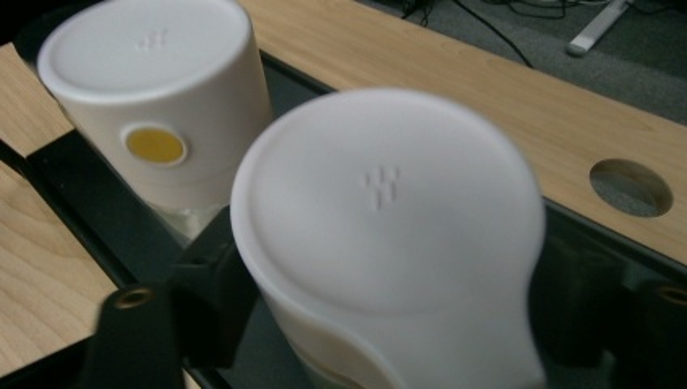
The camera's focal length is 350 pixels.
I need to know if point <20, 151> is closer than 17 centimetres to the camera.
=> no
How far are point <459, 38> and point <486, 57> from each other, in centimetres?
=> 126.6 centimetres
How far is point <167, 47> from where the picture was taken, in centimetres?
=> 9.9 centimetres
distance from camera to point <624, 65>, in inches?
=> 51.0 inches
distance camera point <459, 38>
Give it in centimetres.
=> 143.4 centimetres
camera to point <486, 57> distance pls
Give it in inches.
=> 12.9 inches
